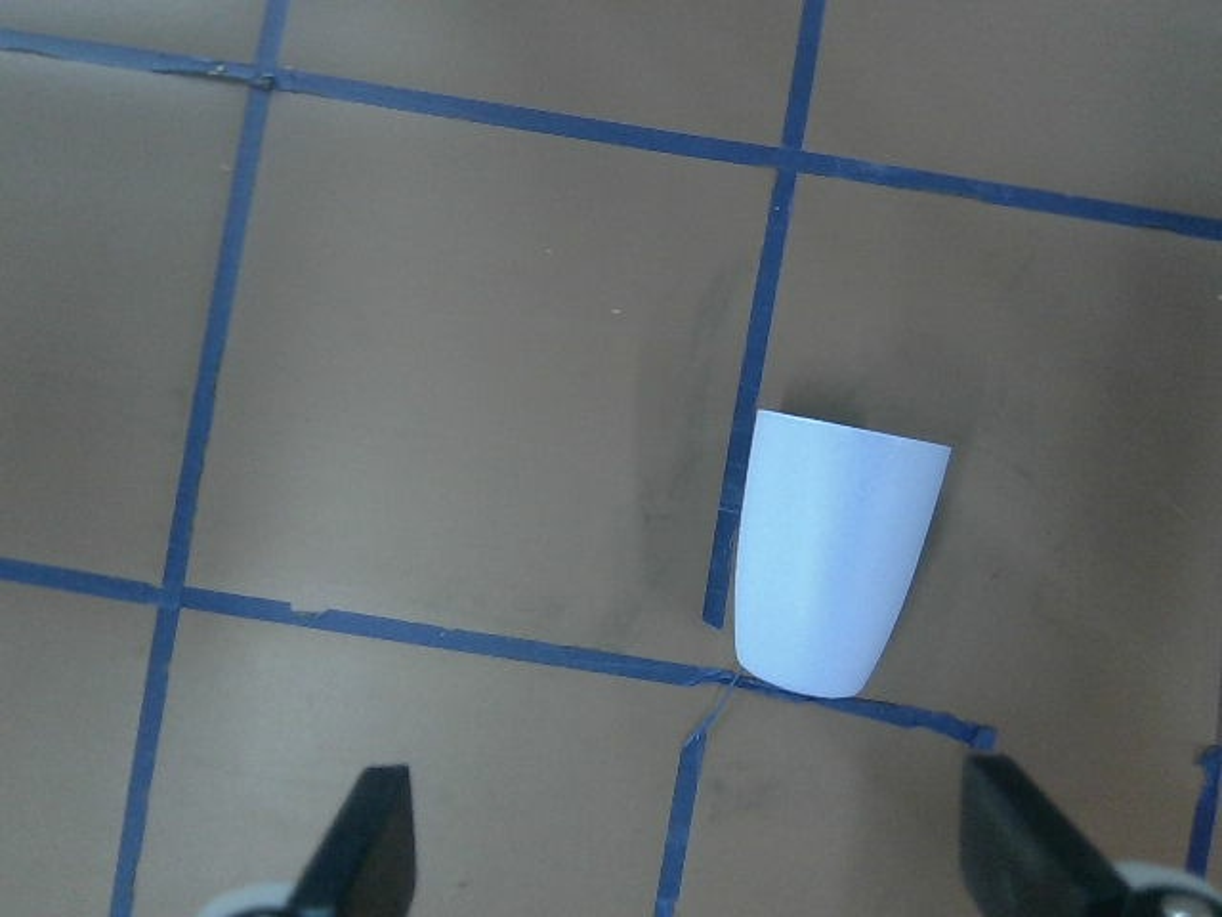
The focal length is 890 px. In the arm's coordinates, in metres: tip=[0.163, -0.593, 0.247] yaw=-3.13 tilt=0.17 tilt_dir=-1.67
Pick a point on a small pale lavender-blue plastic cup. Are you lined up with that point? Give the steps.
Small pale lavender-blue plastic cup: pixel (835, 553)
Going straight down, the gripper lands at: (638, 622)
Gap right in the picture ≈ 0.073 m
Gap up in the picture ≈ 0.032 m
Picture right, in the arm's axes = (cos(yaw), sin(yaw)) = (cos(-3.13), sin(-3.13)) = (-1.000, -0.012)
Picture up, in the arm's axes = (-sin(yaw), cos(yaw)) = (0.012, -1.000)
Move = gap right · picture right + gap up · picture up = 0.073 · (-1.000, -0.012) + 0.032 · (0.012, -1.000) = (-0.073, -0.033) m
New position = tip + move = (0.163, -0.593) + (-0.073, -0.033) = (0.090, -0.626) m
Length of the move = √((-0.073)² + (-0.033)²) = 0.080 m
Lined up (within 0.02 m)? 0.080 ≥ 0.02, so no
